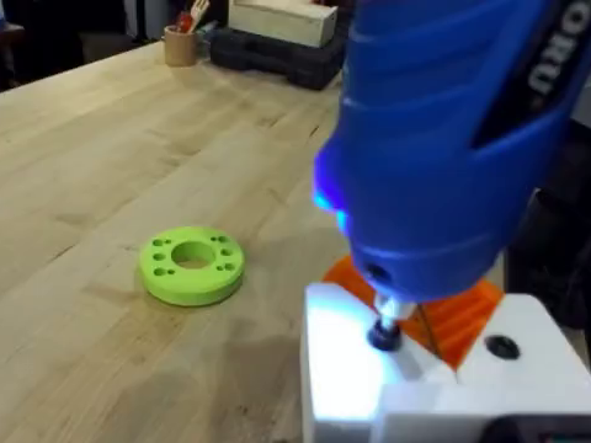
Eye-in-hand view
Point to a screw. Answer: (384, 332)
